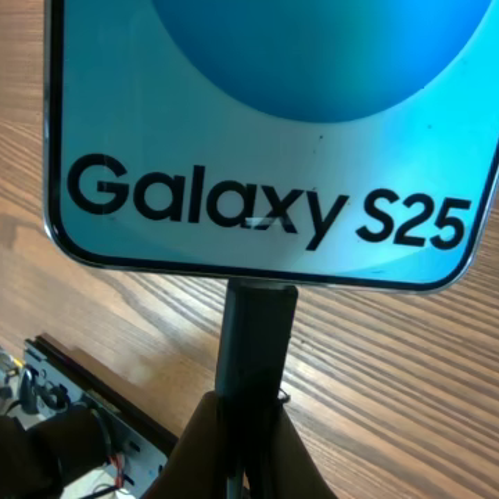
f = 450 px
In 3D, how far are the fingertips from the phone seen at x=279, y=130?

6.0 cm

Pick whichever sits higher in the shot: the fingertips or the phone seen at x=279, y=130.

the phone seen at x=279, y=130

